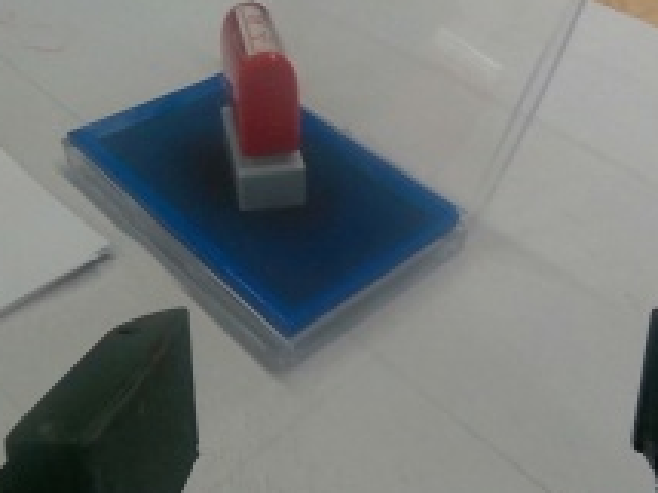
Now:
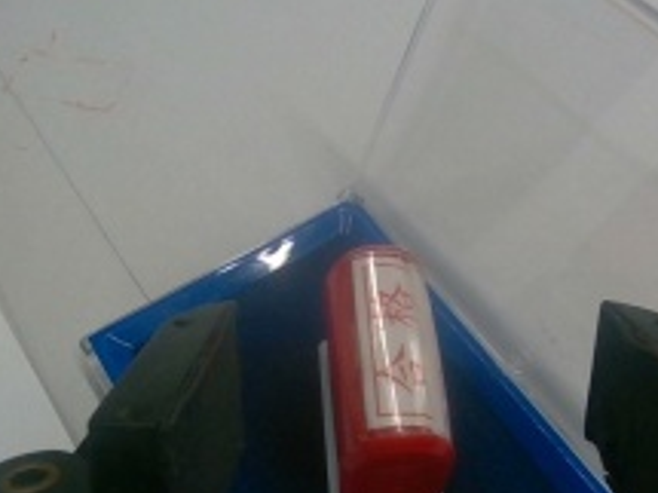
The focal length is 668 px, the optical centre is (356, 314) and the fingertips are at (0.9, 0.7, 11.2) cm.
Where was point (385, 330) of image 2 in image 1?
[254, 27]
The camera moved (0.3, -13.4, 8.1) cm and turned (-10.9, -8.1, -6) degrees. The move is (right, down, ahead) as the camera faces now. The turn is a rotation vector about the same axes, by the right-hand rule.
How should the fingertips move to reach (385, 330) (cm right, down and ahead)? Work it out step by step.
In image 1: (254, 27)
Lens distortion: small
Corrected for the turn = (254, 27) rotated by (10.9, 8.1, 6) degrees = (384, -141)
Shift in y = -141 - 330 = -471 px
Pixels from centre = -141 - 314 = -455 px
Depth = (focal length · move down - pixels from centre · move ahead) / shift = (668 · (-13.4) - (-455) · 8.1) / (-471) = (-8951.2 - (-3685.5)) / (-471) = -5265.7 / (-471) = 11.2 cm
Right of the camera = (x - centre x) · depth / focal length = (385 - 356) · 11.2 / 668 = 0.5 cm
Down from the camera = (y - centre y) · depth / focal length = (330 - 314) · 11.2 / 668 = 0.3 cm
Offset = (right, down, depth) - fingertips = (0.5, 0.3, 11.2) - (0.9, 0.7, 11.2) = (-0.4, -0.4, 0.0) cm
If I closed now, would that point be between the fingertips? yes
